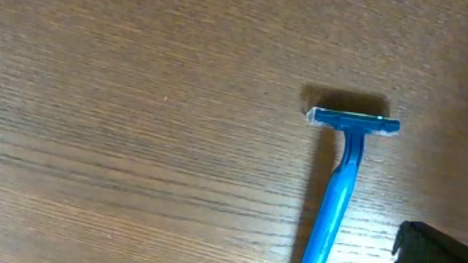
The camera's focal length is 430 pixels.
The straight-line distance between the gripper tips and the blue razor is 13.6 cm.
